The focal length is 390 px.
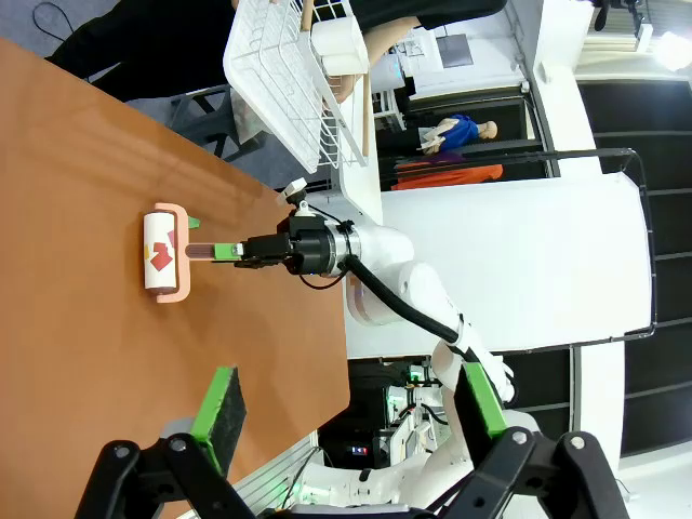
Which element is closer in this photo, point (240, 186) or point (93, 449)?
point (93, 449)

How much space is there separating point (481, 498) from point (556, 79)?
4362 mm

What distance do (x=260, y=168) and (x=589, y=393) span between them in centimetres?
346.1

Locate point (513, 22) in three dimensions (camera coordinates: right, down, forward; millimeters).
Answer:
(1807, -2627, 3392)

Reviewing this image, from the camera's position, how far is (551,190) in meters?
1.42

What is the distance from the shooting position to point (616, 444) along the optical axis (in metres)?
2.95

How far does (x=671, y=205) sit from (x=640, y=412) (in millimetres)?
2119

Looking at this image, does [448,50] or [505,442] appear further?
[448,50]

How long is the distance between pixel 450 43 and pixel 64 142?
4.18m

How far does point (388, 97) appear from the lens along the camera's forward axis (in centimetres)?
261.4

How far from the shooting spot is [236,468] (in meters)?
0.60

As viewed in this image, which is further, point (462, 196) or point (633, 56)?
point (633, 56)

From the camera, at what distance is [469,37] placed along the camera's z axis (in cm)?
367.1

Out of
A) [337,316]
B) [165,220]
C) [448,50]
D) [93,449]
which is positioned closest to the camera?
[93,449]

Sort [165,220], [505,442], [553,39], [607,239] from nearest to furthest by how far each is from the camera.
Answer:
1. [505,442]
2. [165,220]
3. [607,239]
4. [553,39]

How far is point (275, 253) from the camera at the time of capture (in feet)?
1.76

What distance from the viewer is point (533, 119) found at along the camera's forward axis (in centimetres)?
359.1

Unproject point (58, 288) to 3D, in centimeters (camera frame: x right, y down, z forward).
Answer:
(-31.0, 2.5, 34.4)

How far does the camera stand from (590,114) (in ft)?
10.72

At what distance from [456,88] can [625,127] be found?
1873mm

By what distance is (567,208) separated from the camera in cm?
140.6

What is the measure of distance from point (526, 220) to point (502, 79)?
2.94m

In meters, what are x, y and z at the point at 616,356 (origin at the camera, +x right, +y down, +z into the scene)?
(2.568, 0.861, 3.024)
